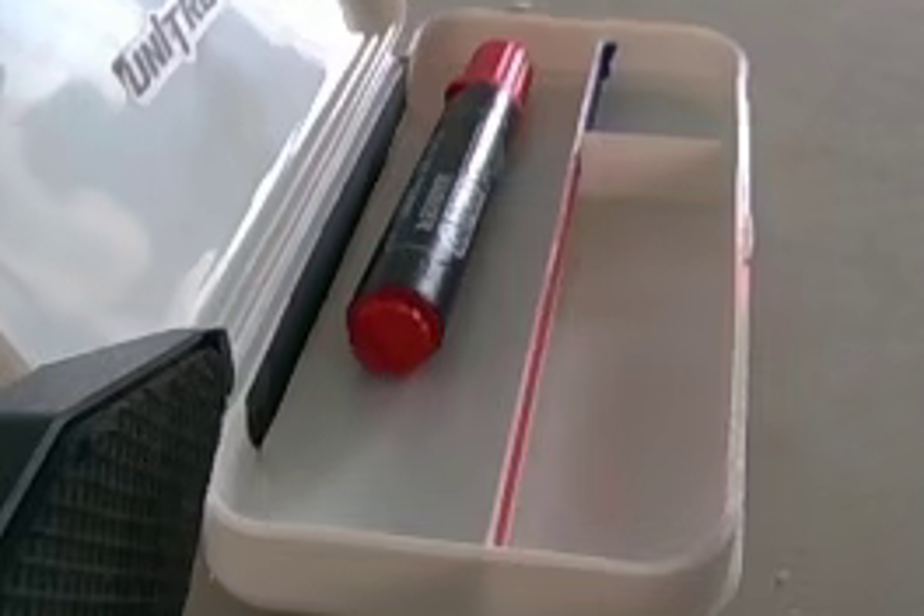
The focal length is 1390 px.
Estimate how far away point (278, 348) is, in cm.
25.6
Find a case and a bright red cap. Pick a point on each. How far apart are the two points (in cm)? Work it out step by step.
Case: pixel (110, 85), depth ≈ 23.7 cm
Bright red cap: pixel (390, 327), depth ≈ 25.9 cm
Gap in the image plane ≈ 6.1 cm
Depth gap = 25.9 - 23.7 = 2.2 cm
Total distance = √(gap in the image plane² + depth gap²) = √(6.1² + 2.2²) = 6.5 cm
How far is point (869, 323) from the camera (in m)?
0.280
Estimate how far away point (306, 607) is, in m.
0.204
